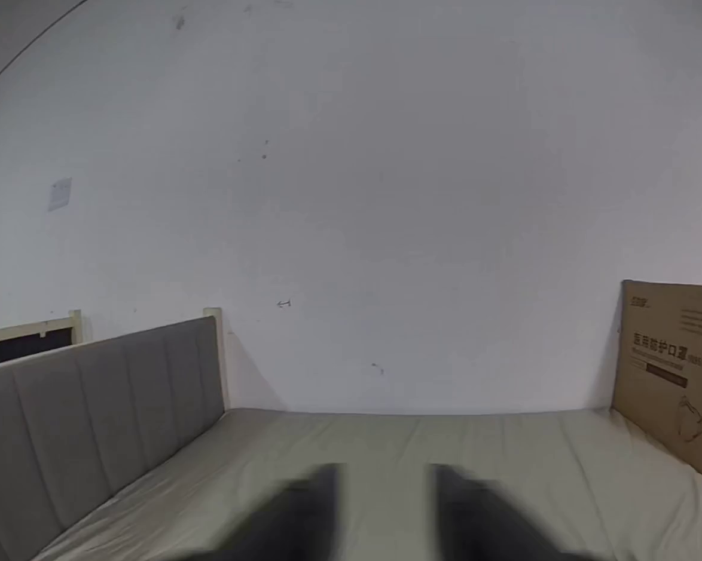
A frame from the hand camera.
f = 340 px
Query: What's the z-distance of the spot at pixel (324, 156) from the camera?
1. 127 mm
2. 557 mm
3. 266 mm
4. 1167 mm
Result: 4
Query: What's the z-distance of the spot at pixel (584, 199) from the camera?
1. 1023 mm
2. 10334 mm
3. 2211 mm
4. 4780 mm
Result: 1
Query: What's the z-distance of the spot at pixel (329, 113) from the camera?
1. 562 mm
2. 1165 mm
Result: 2
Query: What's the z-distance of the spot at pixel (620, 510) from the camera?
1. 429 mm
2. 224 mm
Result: 1
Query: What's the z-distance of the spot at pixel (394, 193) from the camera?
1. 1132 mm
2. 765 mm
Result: 1
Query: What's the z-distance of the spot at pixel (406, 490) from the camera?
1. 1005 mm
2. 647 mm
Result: 2
